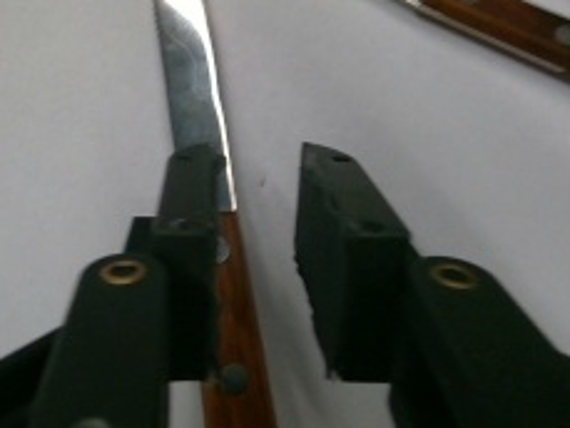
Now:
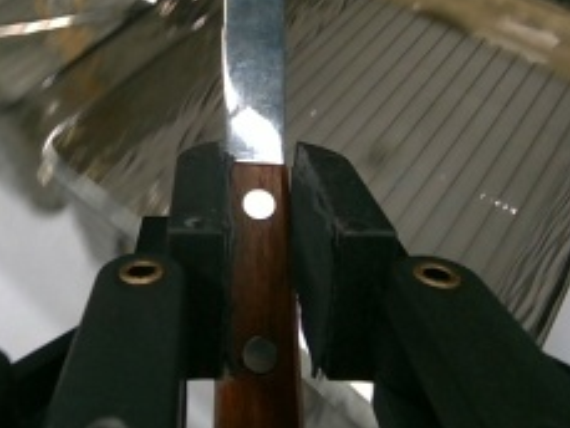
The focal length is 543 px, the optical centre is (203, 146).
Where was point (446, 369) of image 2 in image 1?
on the gripper
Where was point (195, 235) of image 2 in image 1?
on the gripper
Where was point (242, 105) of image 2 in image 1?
moved
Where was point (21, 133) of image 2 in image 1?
out of view
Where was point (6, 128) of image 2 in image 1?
out of view
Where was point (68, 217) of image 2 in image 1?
out of view
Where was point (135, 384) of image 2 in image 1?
on the gripper
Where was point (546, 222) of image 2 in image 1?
out of view
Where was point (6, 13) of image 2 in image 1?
out of view
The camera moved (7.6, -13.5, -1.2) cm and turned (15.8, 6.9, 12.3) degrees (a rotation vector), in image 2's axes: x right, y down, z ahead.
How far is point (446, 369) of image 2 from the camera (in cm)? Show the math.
Match in image 1: it moves with the camera, so can't triangulate
Depth ≈ 5.3 cm
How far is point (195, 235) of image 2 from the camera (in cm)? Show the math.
Match in image 1: it moves with the camera, so can't triangulate
Depth ≈ 7.3 cm
